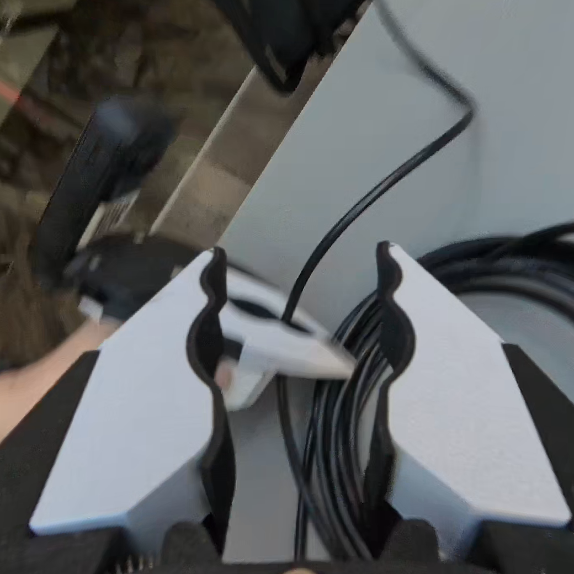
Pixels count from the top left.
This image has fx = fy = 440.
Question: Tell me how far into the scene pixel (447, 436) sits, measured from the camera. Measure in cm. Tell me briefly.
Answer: Measured from the camera, pixel (447, 436) is 7.2 cm away.

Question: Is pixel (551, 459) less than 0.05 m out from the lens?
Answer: no

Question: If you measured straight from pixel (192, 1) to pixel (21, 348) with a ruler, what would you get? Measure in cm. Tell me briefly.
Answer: Going straight from pixel (192, 1) to pixel (21, 348) covers 259.0 cm.

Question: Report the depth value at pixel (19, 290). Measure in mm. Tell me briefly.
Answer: The depth of pixel (19, 290) is 3339 mm.

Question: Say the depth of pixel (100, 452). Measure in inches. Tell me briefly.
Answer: In camera coordinates, pixel (100, 452) has a depth of 2.9 in.

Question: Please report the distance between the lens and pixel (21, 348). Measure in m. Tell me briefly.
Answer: Pixel (21, 348) appears at a camera distance of 2.876 m.

